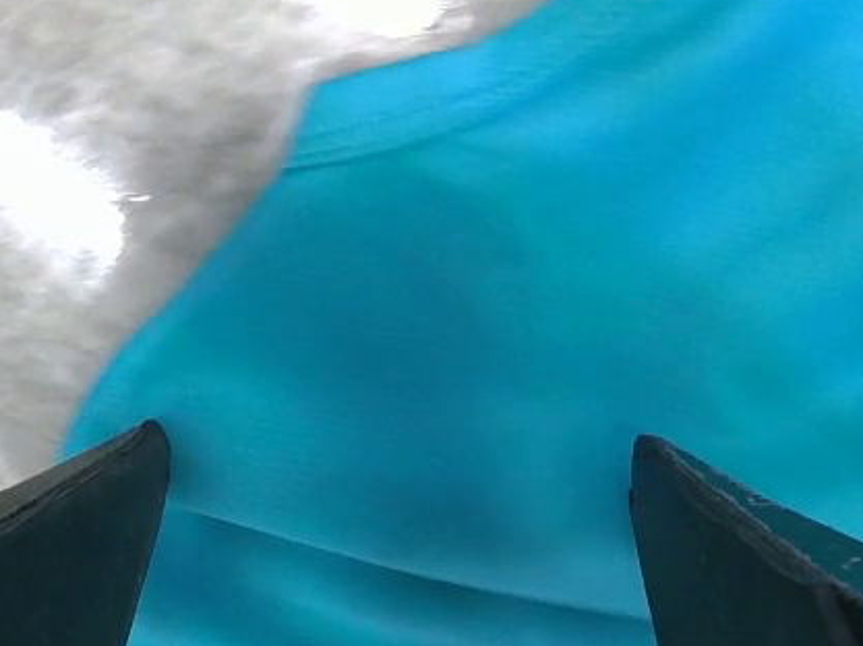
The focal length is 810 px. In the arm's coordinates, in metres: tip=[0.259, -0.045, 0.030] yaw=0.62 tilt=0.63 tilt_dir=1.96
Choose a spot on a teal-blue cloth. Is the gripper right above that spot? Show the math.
Teal-blue cloth: pixel (750, 206)
Going straight down, the gripper lands at: (385, 417)
Error right in the picture ≈ 0.074 m
Error up in the picture ≈ 0.043 m
Picture right, in the arm's axes = (cos(yaw), sin(yaw)) = (cos(0.62), sin(0.62)) = (0.814, 0.581)
Picture up, in the arm's axes = (-sin(yaw), cos(yaw)) = (-0.581, 0.814)
Move = error right * picture right + error up * picture up = 0.074 * (0.814, 0.581) + 0.043 * (-0.581, 0.814) = (0.035, 0.078) m
New position = tip + move = (0.259, -0.045) + (0.035, 0.078) = (0.294, 0.033) m
Distance to move = sqrt(0.035^2 + 0.078^2) = 0.085 m
Lined up (within 0.02 m)? 0.085 >= 0.02, so no
